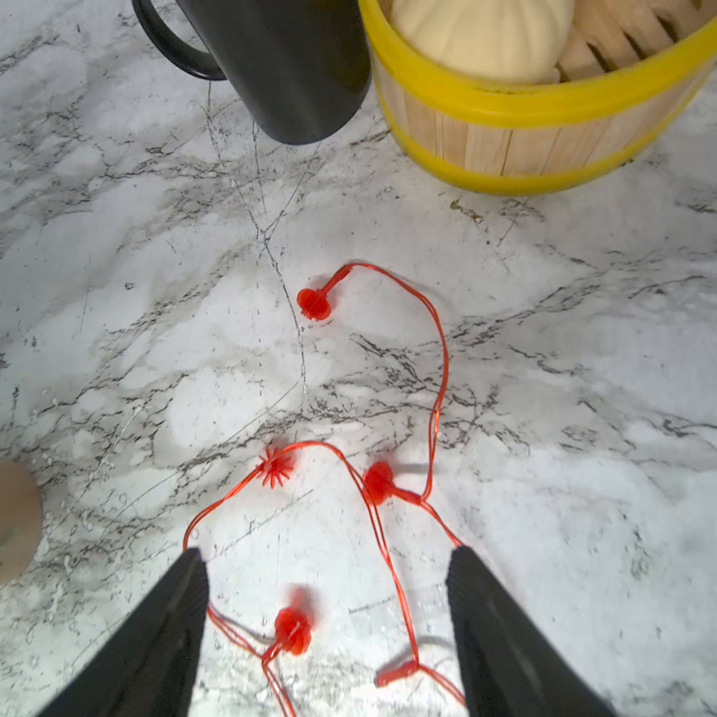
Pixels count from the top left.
### Is the black mug still farther away than 9.9 inches along the line the tool tip is pointing? Reply YES or NO.
NO

### Give the along-axis distance from the fingertip plane to the yellow basket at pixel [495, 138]. Use inches.
~5.1 inches

### Right or left: which way to slide the gripper toward the yellow basket?
right

### Left/right offset of the black mug with respect to the end effector in inches?
left by 0.8 inches

